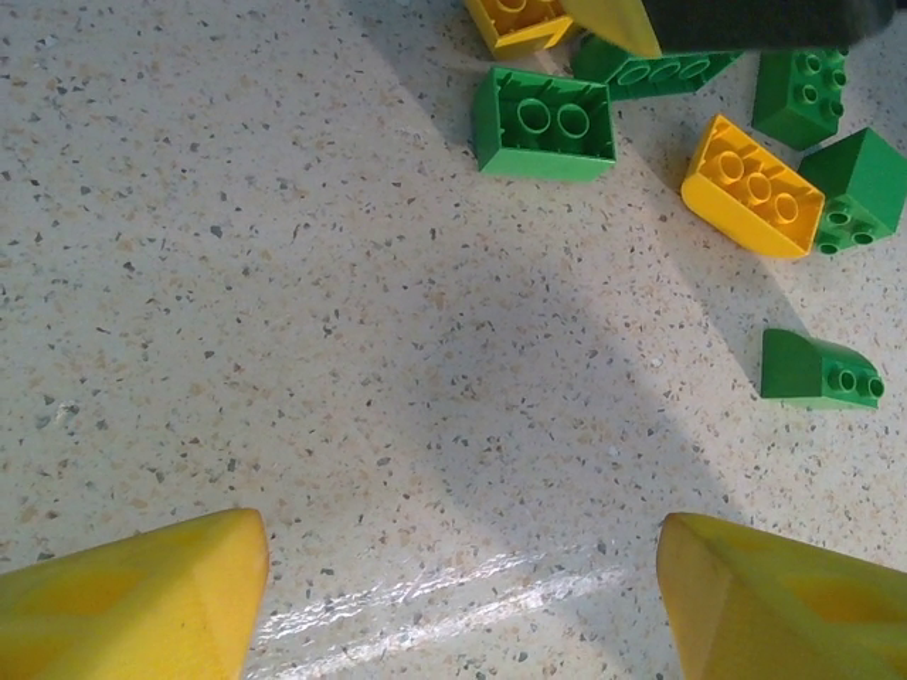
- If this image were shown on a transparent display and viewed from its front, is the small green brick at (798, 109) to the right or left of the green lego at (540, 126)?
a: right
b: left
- a: right
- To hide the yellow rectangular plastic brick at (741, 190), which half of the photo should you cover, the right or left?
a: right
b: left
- a: right
